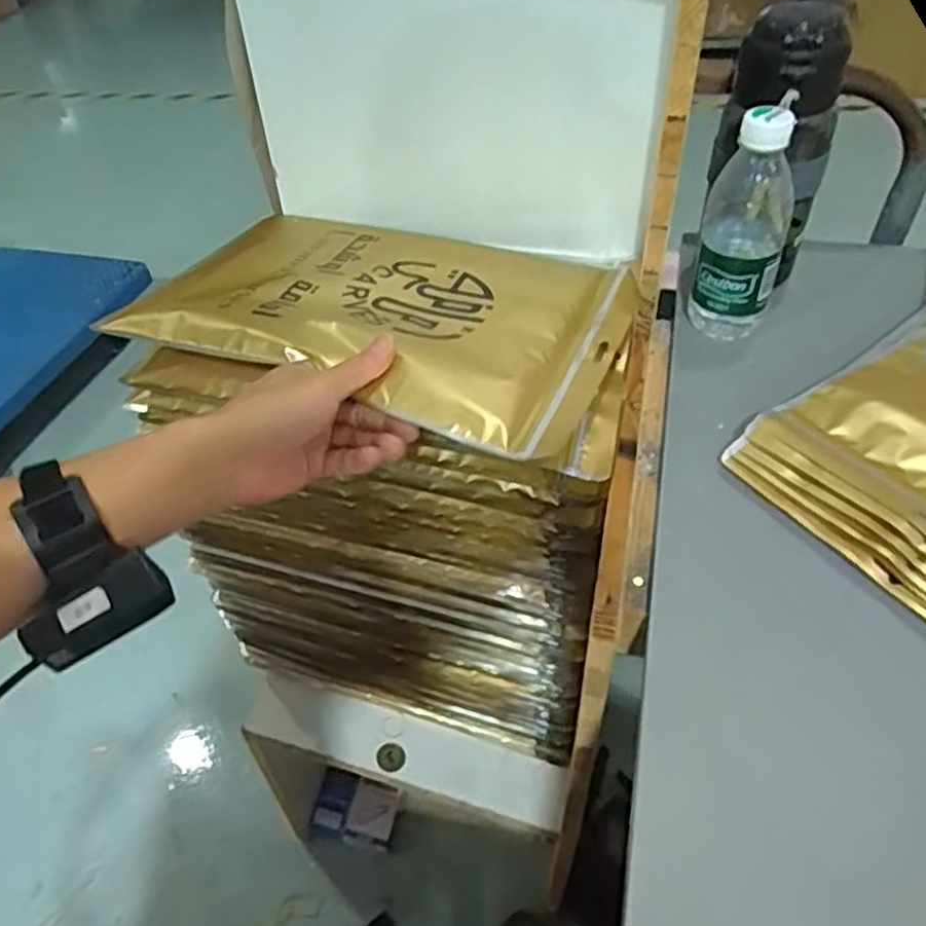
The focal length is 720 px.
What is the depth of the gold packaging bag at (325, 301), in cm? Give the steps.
Edges: (105, 318), (597, 397)
Actual size ≈ 38.4 cm
Size in the image = √((597 − 105)² + (397 − 318)²) = 498 px
Depth = focal length × actual size / size in the image = 720 × 38.4 / 498 = 55.5 cm
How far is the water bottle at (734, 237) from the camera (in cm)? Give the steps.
Edges: (783, 102), (720, 341)
Actual size ≈ 18.8 cm
Size in the image = √((783 − 720)² + (341 − 102)²) = 247 px
Depth = focal length × actual size / size in the image = 720 × 18.8 / 247 = 54.8 cm
